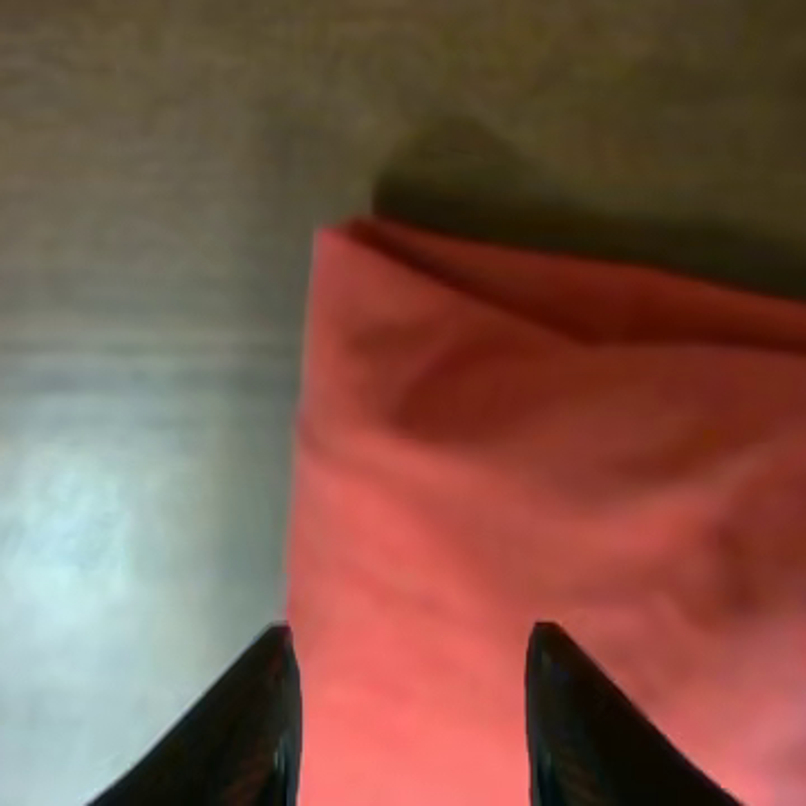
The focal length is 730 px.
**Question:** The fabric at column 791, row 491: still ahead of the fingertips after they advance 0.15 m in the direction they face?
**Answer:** No

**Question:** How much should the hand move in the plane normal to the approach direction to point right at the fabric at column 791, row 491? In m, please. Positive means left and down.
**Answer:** -0.089, 0.022

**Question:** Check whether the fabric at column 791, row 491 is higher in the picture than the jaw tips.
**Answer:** Yes

